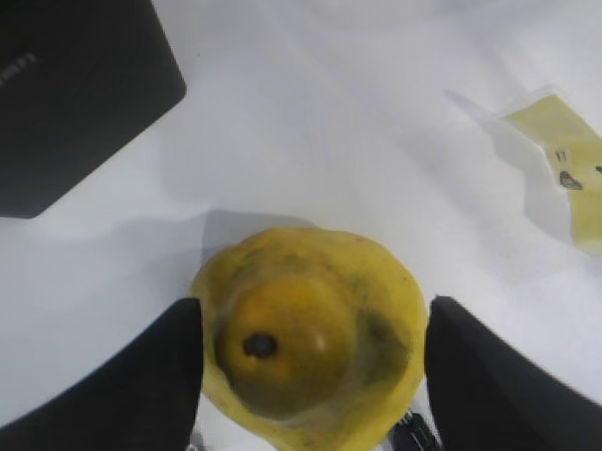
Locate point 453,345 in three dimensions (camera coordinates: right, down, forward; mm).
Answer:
(31, 24, 101)

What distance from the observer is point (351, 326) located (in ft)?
0.362

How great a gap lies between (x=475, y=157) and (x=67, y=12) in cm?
15.4

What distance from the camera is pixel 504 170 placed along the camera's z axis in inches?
7.70

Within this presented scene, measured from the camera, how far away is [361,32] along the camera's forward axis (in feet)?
0.622

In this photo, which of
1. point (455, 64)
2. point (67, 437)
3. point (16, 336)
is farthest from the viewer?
point (455, 64)

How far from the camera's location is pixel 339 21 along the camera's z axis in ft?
0.619

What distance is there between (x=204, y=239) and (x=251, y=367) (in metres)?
0.089

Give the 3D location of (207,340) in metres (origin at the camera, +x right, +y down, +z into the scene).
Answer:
(-0.023, 0.028, 0.121)

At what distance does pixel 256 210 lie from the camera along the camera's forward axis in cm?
18.4

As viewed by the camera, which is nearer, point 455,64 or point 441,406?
point 441,406

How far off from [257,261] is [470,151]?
0.110 metres

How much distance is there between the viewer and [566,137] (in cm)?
17.3

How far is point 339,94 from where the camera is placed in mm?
188

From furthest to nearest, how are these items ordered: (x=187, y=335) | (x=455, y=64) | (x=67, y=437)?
1. (x=455, y=64)
2. (x=187, y=335)
3. (x=67, y=437)

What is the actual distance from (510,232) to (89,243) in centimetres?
15.8

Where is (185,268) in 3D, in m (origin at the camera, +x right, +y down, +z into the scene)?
(-0.042, 0.016, 0.180)

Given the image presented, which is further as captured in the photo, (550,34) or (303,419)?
(550,34)

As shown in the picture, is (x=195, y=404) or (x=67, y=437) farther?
(x=195, y=404)

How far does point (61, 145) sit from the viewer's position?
136 mm

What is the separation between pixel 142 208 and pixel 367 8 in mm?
115

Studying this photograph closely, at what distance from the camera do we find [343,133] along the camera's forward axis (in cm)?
18.8
